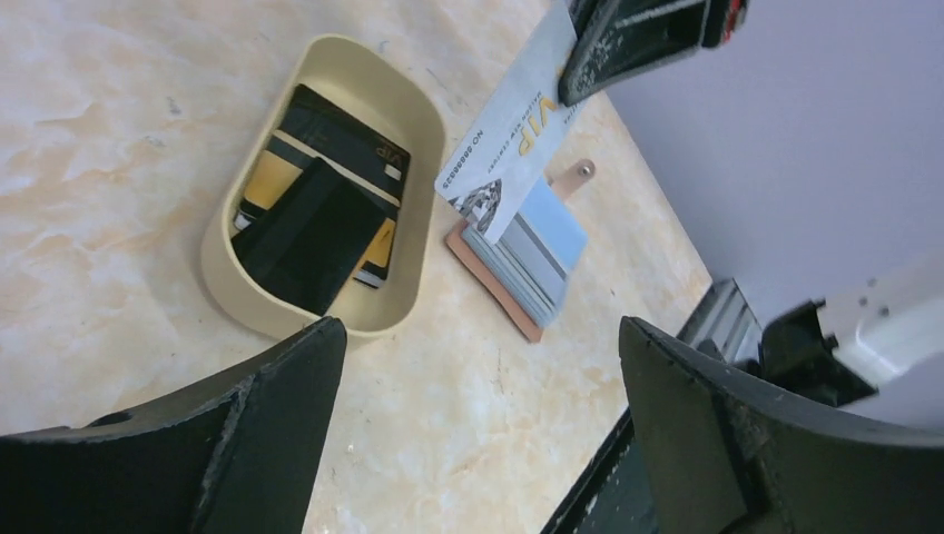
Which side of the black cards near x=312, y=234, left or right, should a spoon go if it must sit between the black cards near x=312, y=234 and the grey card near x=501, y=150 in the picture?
right

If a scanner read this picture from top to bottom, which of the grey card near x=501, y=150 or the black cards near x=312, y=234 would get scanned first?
the grey card

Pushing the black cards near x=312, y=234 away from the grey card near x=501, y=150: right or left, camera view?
left

